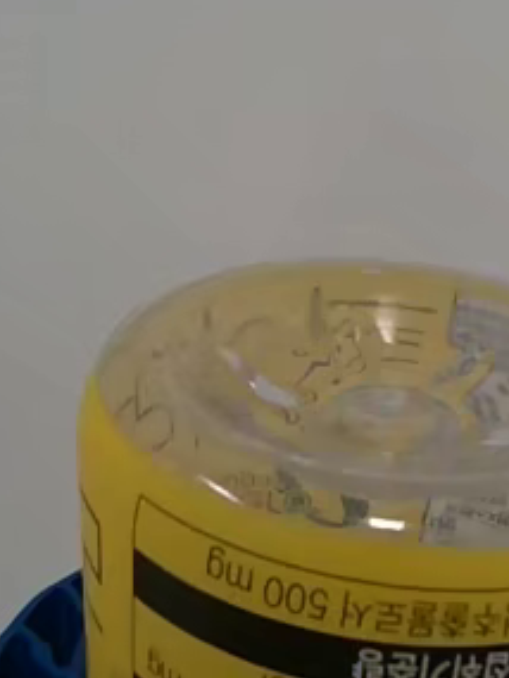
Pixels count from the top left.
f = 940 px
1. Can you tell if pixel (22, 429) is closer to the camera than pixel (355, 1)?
No
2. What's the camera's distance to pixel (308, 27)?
About 198 millimeters
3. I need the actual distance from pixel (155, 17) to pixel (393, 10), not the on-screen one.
About 52 millimeters
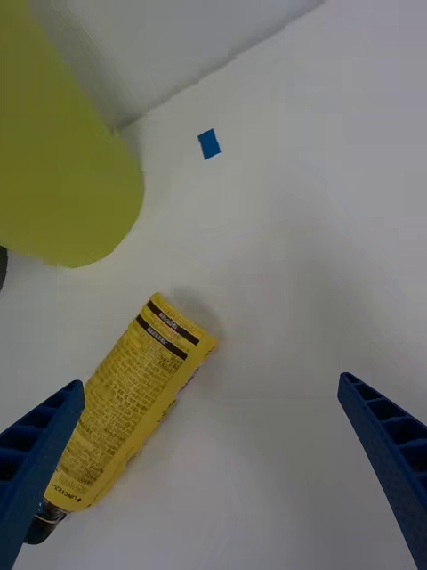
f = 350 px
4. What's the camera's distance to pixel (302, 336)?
About 264 millimeters
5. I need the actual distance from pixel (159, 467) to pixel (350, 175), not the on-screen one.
About 285 millimeters
